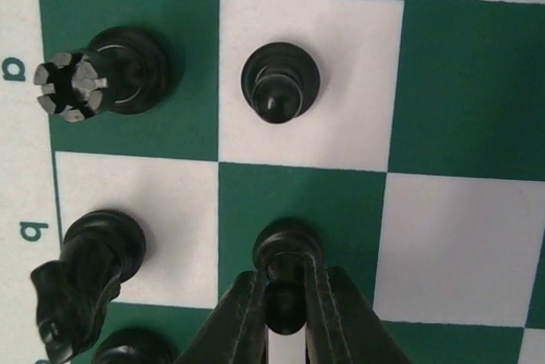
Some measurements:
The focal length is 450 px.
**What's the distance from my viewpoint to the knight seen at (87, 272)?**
0.088 m.

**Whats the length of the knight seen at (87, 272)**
0.031 m.

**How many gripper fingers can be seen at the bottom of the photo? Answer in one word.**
Two

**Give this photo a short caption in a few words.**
Gripper over black chess pieces

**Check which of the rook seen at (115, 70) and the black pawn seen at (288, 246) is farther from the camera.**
The black pawn.

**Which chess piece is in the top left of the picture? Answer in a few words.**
A black rook

